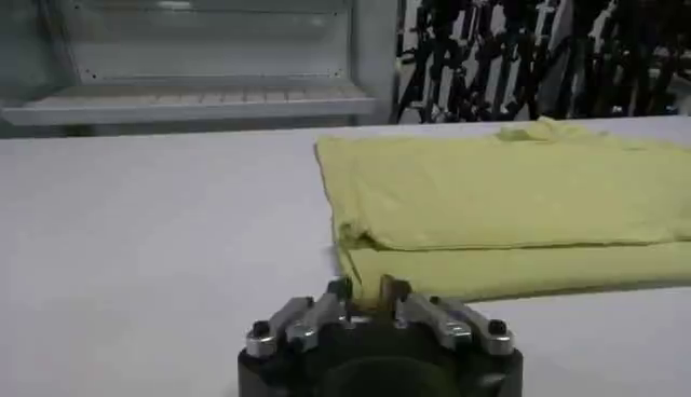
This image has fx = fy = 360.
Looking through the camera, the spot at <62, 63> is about 1091 millimetres away.
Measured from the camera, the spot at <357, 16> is 1154 millimetres away.
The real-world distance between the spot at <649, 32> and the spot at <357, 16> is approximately 1025 millimetres.
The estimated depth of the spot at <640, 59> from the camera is 1256 millimetres.
